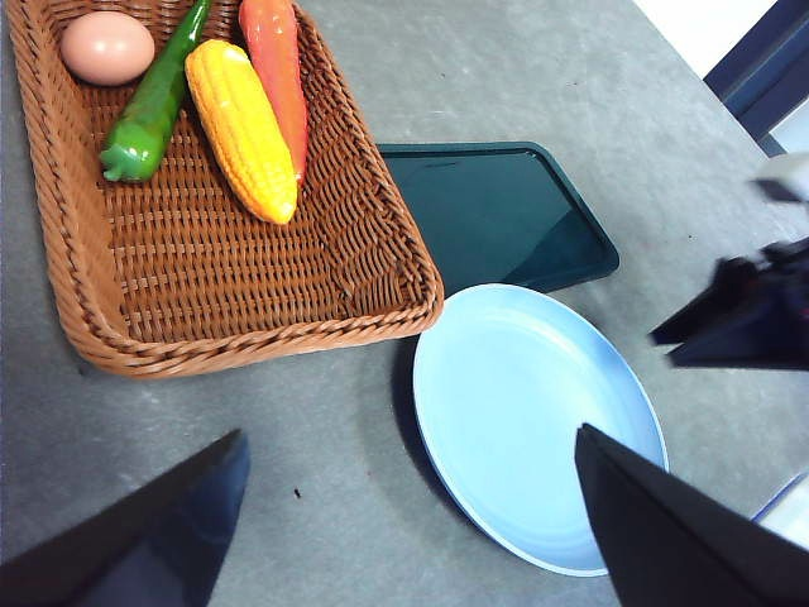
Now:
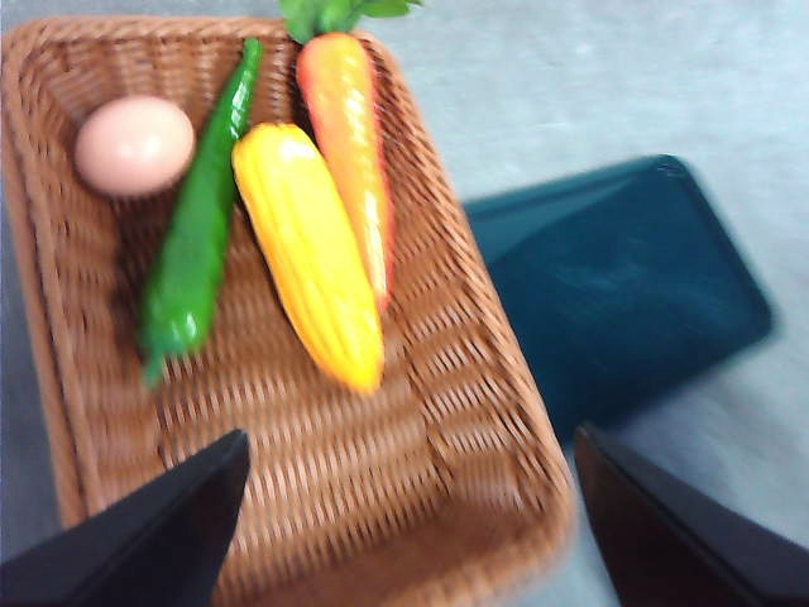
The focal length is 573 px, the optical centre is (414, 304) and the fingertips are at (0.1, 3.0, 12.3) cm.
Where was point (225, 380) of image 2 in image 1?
[167, 212]
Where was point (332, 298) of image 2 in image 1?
[259, 148]
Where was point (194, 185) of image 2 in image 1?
[153, 77]
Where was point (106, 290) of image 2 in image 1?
[81, 135]
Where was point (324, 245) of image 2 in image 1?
[253, 115]
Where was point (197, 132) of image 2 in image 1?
[158, 47]
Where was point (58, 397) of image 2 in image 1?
[49, 173]
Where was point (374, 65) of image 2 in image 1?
[298, 20]
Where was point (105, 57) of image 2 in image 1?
out of view
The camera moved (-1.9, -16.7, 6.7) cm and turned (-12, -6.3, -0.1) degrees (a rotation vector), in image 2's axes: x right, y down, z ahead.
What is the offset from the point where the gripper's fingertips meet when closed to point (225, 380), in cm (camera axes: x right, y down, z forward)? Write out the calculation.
Match in image 1: (167, 212)
Lens distortion: small
With the camera's turn undone = (167, 212) rotated by (12, 6.3, 0.1) degrees = (227, 89)
Parallax in y = 89 - 380 = -291 px
Pixels from centre = 89 - 304 = -215 px
Depth = (focal length × move down - pixels from centre × move ahead) / parallax = (573 × (-16.7) - (-215) × 6.7) / (-291) = (-9569.1 - (-1440.5)) / (-291) = -8128.6 / (-291) = 27.9 cm
Right of the camera = (x - centre x) × depth / focal length = (225 - 414) × 27.9 / 573 = -9.2 cm
Down from the camera = (y - centre y) × depth / focal length = (380 - 304) × 27.9 / 573 = 3.7 cm
Offset = (right, down, depth) - fingertips = (-9.2, 3.7, 27.9) - (0.1, 3.0, 12.3) = (-9.3, 0.7, 15.6) cm
Between the fingers? no
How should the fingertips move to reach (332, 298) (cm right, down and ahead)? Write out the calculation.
Match in image 1: (259, 148)
Lens distortion: small
With the camera's turn undone = (259, 148) rotated by (12, 6.3, 0.1) degrees = (316, 15)
Parallax in y = 15 - 298 = -283 px
Pixels from centre = 15 - 304 = -289 px
Depth = (focal length × move down - pixels from centre × move ahead) / parallax = (573 × (-16.7) - (-289) × 6.7) / (-283) = (-9569.1 - (-1936.3)) / (-283) = -7632.8 / (-283) = 27.0 cm
Right of the camera = (x - centre x) × depth / focal length = (332 - 414) × 27.0 / 573 = -3.9 cm
Down from the camera = (y - centre y) × depth / focal length = (298 - 304) × 27.0 / 573 = -0.3 cm
Offset = (right, down, depth) - fingertips = (-3.9, -0.3, 27.0) - (0.1, 3.0, 12.3) = (-4.0, -3.3, 14.7) cm
Between the fingers? no
